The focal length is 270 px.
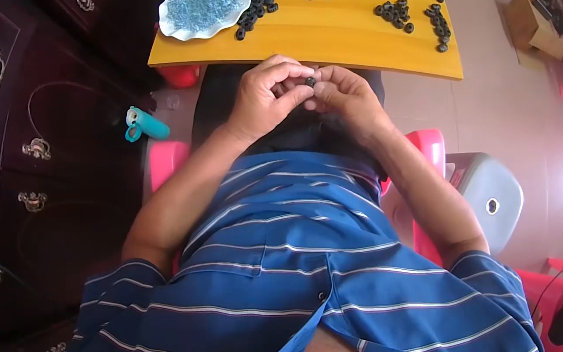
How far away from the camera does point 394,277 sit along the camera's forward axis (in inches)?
9.09

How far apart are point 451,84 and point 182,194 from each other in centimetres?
107.1

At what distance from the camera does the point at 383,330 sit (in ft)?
0.59

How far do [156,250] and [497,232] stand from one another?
0.80m

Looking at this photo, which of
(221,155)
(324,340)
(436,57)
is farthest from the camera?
(436,57)

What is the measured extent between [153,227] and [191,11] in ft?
1.25

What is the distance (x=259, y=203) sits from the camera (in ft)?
1.06

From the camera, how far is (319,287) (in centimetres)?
22.0

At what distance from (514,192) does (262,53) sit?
29.47 inches

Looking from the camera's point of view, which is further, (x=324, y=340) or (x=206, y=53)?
(x=206, y=53)

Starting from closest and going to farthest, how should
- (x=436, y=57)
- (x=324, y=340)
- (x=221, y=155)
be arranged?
(x=324, y=340)
(x=221, y=155)
(x=436, y=57)

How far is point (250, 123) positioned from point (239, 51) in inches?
6.61

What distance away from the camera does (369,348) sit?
0.15 meters

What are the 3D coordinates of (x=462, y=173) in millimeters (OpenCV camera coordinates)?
(476, 6, 603)

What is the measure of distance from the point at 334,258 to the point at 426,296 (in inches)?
3.91

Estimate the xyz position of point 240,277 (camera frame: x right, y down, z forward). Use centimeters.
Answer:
(-3.7, 8.8, 22.2)

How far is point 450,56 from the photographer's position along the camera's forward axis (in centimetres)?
39.6

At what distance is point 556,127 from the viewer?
781mm

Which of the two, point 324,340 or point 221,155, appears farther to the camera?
point 221,155

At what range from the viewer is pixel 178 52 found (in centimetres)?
42.9

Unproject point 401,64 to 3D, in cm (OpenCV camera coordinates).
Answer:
(20.1, -18.6, 39.6)

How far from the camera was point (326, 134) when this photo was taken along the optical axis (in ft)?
1.44
